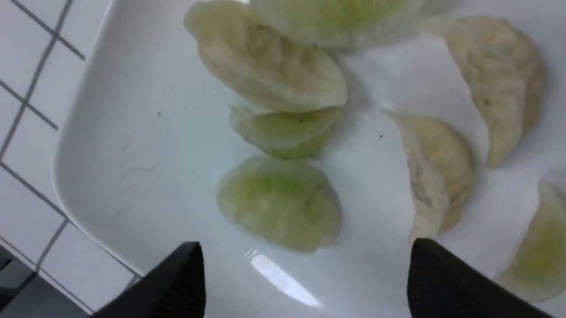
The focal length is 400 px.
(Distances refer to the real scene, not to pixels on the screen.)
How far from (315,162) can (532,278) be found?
0.327 ft

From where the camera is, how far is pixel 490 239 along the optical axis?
6.69 inches

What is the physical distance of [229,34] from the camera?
0.494ft

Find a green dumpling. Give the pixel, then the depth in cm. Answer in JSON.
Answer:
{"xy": [278, 201], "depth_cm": 17.4}

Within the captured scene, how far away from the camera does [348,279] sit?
19.5 cm

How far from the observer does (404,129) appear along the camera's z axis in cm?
16.0

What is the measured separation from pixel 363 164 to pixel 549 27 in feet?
0.275

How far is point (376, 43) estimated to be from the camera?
156 millimetres

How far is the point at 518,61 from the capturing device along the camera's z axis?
0.457 ft

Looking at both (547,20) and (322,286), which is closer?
(547,20)

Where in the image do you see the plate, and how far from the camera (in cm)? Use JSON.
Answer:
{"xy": [128, 146], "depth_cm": 19.6}

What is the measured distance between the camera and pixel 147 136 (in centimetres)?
19.3

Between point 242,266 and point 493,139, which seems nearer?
point 493,139

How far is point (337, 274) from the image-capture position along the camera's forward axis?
195mm

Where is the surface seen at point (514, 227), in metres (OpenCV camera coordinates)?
(0.092, 0.025, 0.167)

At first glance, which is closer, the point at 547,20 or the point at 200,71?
the point at 547,20

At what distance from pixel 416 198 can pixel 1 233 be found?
23.3cm

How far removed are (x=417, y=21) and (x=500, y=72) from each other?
0.118ft

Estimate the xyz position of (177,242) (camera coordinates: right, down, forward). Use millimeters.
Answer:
(-58, 39, 207)
